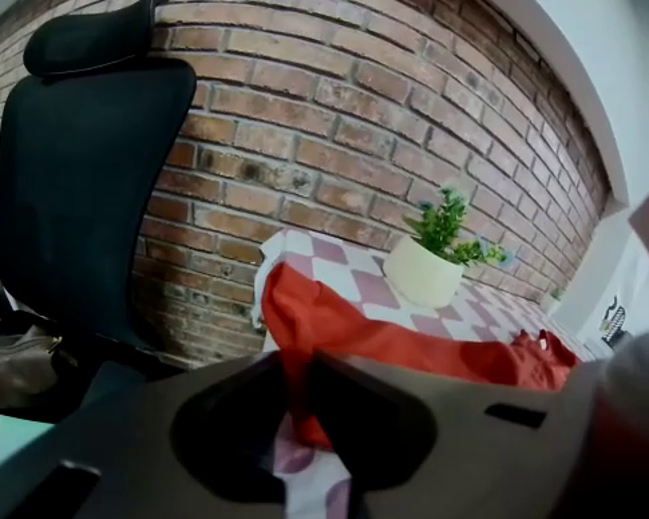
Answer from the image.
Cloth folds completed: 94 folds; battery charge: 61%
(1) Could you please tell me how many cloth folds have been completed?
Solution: 94 folds
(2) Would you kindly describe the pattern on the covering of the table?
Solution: A pink and white check
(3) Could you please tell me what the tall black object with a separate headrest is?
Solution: It is an office chair.
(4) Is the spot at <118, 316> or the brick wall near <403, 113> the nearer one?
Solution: spot at <118, 316>
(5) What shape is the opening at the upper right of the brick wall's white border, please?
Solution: A curved arch
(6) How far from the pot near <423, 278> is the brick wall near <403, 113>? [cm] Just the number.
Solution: 31.2
